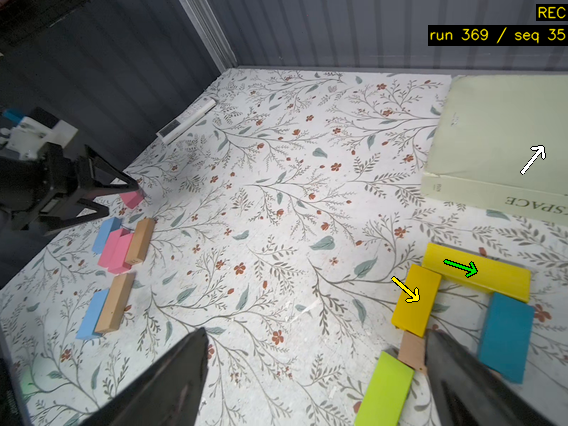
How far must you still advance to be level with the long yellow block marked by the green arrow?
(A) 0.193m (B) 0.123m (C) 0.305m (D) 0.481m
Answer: (B) 0.123m
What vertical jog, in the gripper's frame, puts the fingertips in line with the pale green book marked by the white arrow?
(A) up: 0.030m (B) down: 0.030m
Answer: (A) up: 0.030m
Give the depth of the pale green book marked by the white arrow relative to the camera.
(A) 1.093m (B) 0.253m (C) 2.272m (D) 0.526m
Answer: (B) 0.253m
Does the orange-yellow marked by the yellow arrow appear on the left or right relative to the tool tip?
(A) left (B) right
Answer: (B) right
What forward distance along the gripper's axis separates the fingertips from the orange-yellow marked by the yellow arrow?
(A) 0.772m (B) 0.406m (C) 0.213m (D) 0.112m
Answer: (D) 0.112m
